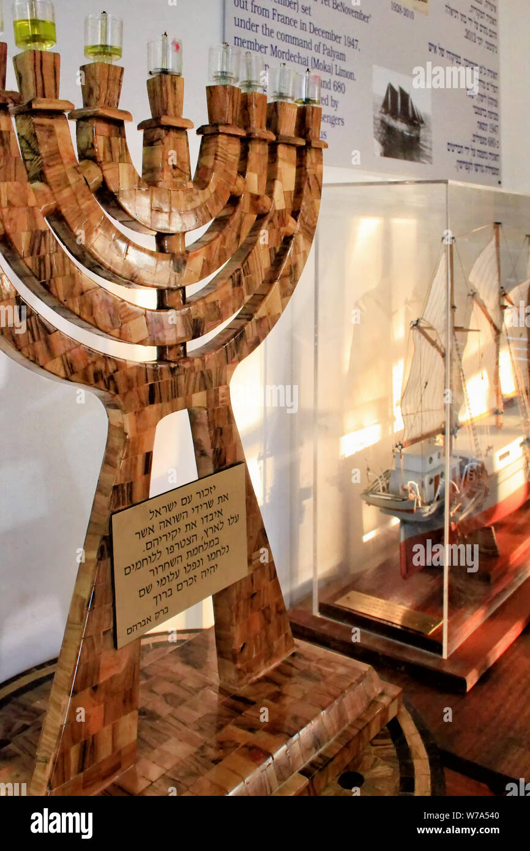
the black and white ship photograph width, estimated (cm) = 9
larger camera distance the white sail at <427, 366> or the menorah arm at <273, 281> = white sail
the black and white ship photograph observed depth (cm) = 176
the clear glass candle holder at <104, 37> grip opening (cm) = 3
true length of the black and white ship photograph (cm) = 15
